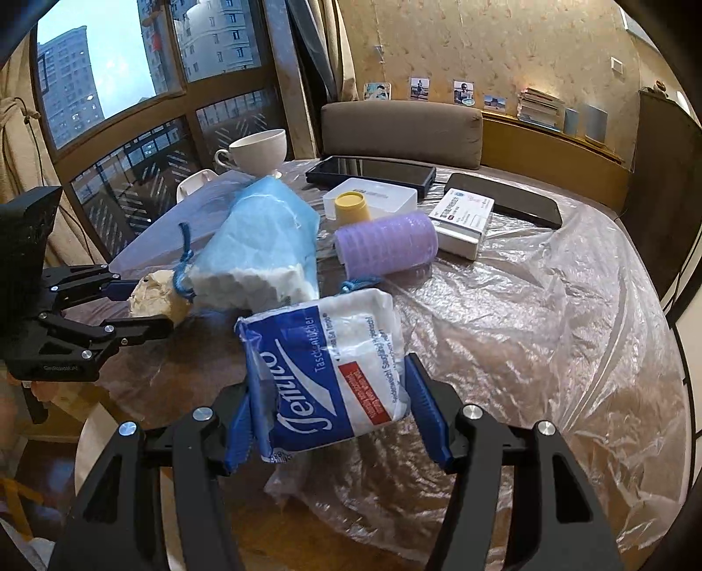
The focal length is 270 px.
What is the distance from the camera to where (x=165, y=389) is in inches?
5.87

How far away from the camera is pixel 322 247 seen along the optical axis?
228mm

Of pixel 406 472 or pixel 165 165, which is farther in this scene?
pixel 165 165

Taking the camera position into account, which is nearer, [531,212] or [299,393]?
[299,393]

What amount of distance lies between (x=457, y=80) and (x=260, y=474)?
1.746 meters

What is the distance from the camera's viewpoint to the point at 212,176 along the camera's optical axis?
3.513 ft

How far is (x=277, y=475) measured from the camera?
110 mm

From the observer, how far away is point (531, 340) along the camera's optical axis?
0.137 meters

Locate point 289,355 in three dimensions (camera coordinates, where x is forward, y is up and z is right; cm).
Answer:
(9.7, -2.1, -1.8)

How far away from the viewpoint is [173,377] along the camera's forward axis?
156 millimetres

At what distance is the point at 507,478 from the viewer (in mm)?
88

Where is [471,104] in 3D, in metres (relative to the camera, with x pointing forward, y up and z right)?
(1.073, 1.069, 0.738)

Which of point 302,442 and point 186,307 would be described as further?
point 186,307

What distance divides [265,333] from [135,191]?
1.292 metres

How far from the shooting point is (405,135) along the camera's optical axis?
1.187 m

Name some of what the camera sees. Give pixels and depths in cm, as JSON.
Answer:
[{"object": "tissue pack", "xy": [327, 374], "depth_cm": 9.5}, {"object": "cup", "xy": [259, 152], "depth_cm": 31.4}]

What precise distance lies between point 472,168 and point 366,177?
1.204m

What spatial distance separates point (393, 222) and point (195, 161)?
131.0 cm
